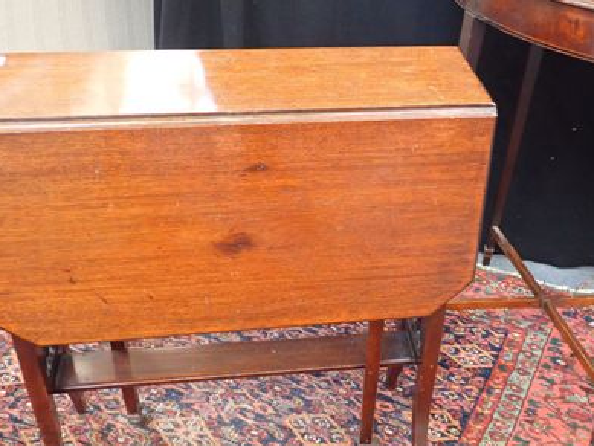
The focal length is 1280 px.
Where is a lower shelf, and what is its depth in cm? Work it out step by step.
Location: (223, 361)
Edges: (58, 373), (409, 349)
Apparent span = √((409 − 58)² + (373 − 349)²) = 352 px
Actual span ≈ 49.0 cm
Distance from the camera = focal length × actual span / apparent span = 1280 × 49.0 / 352 = 178.2 cm
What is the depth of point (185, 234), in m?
1.533
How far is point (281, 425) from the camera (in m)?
1.967
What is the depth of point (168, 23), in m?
2.249
